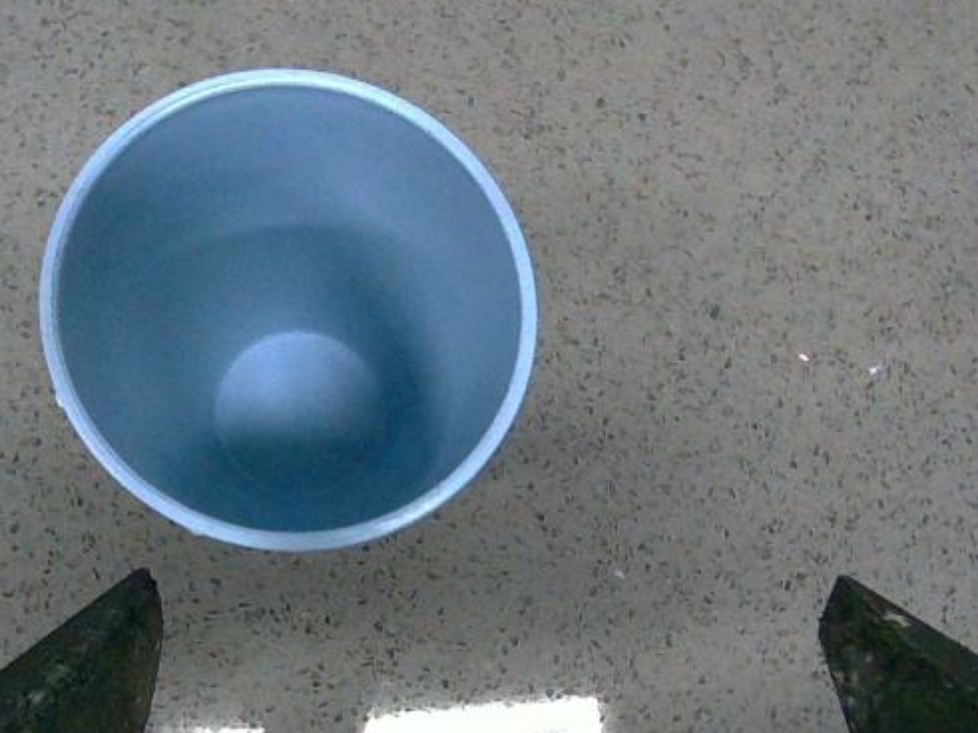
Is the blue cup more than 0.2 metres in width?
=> No.
